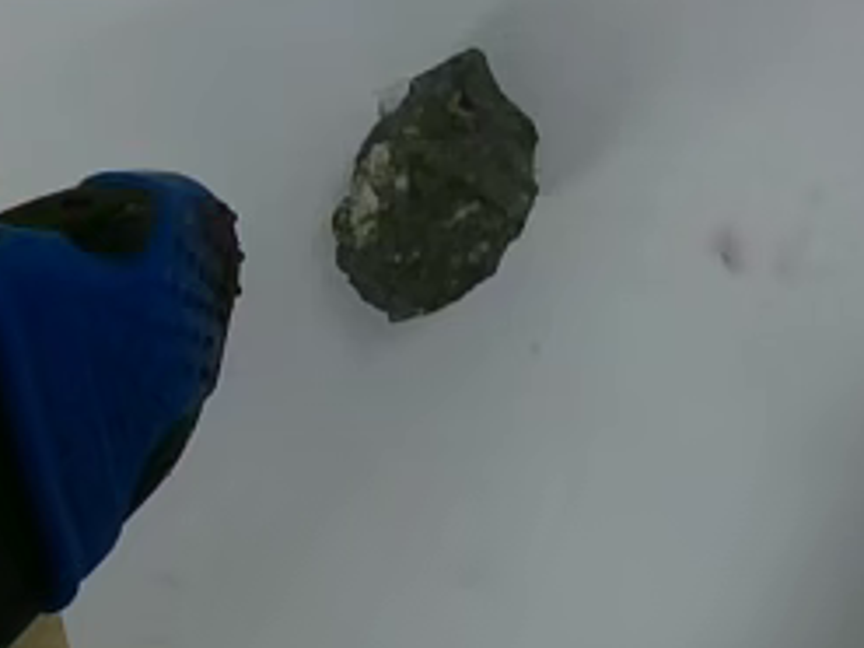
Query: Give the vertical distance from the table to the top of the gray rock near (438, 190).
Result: 1.8 cm
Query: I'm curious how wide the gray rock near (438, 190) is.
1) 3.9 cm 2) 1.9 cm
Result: 2
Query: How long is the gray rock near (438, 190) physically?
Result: 2.8 cm
